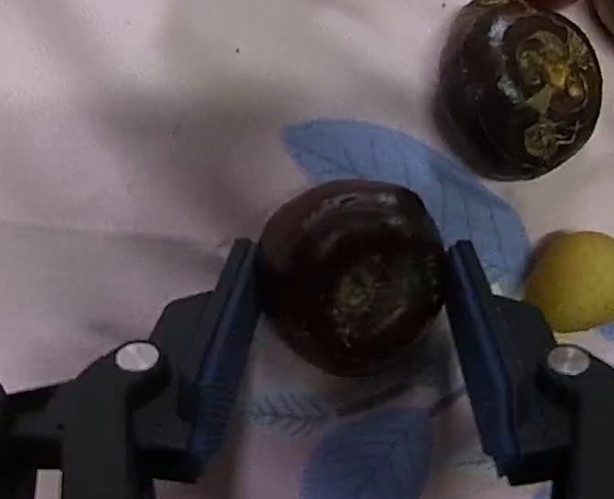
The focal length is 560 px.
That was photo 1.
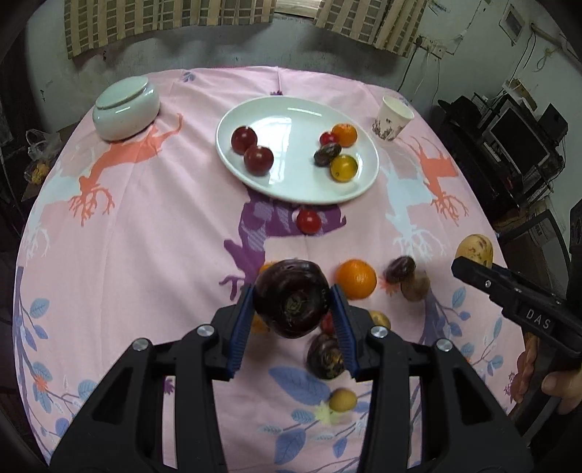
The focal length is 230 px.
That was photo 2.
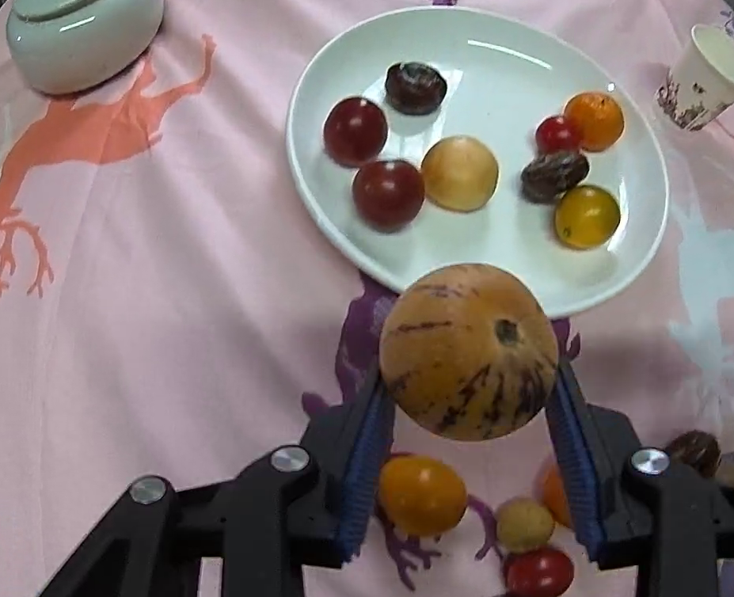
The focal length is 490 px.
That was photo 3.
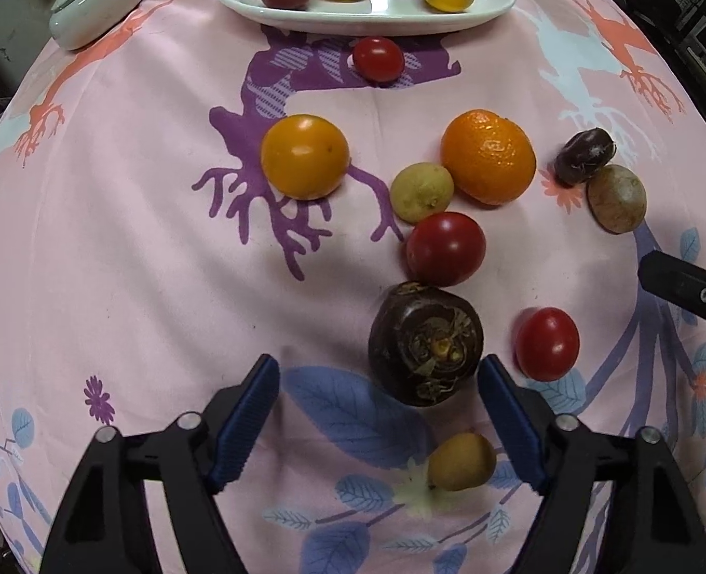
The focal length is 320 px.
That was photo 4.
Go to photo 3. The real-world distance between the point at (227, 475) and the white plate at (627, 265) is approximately 252 mm.
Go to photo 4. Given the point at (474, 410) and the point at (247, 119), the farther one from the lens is the point at (247, 119).
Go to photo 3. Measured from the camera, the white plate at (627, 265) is 258 mm away.
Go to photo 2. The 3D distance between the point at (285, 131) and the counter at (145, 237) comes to 276 mm.
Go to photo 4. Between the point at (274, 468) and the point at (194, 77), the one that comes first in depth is the point at (274, 468).
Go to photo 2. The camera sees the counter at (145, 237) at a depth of 230 mm.
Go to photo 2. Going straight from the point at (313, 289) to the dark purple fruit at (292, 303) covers 13 mm.
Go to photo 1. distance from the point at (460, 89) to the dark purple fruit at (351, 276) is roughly 50 mm
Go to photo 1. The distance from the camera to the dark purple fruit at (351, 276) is 112 mm.
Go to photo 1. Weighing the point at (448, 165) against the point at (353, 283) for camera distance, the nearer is the point at (353, 283).
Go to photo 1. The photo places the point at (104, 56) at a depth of 129 mm.
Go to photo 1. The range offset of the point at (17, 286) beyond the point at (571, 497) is 67 mm.
